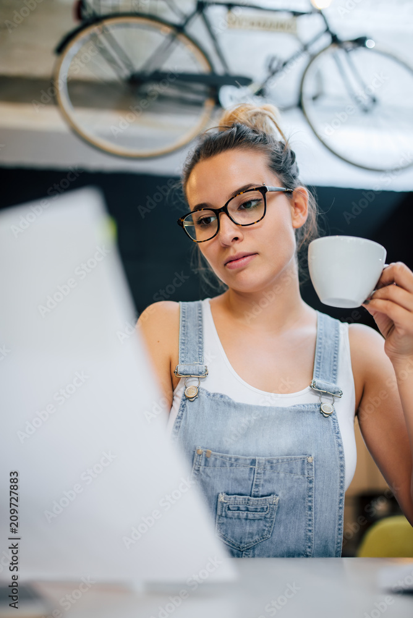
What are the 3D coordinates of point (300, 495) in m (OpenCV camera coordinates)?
(0.20, 0.41, 1.01)

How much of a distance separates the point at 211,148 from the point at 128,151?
1.57 metres

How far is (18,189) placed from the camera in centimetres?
242

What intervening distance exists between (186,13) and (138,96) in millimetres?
569

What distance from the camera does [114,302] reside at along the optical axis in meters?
2.44

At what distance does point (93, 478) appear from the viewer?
117cm

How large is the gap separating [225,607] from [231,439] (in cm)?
44

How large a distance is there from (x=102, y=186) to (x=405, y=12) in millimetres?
2152

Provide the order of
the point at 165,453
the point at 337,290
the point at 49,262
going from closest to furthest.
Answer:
the point at 337,290 → the point at 165,453 → the point at 49,262

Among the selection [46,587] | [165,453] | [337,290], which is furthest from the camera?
[165,453]

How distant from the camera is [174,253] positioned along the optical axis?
97.3 inches

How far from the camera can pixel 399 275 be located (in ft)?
2.92

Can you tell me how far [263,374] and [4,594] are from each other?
27.7 inches

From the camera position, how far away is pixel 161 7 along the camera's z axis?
273 centimetres

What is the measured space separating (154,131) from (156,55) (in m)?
0.40

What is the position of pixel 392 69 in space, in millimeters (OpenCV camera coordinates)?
(1092, -1404, 2736)

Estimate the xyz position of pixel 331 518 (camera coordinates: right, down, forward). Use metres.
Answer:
(0.28, 0.46, 1.03)

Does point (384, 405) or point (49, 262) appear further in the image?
point (49, 262)

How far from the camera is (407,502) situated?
3.38ft

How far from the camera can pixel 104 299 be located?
2.43 meters

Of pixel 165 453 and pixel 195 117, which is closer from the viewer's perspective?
pixel 165 453

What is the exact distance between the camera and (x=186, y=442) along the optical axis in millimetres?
1046
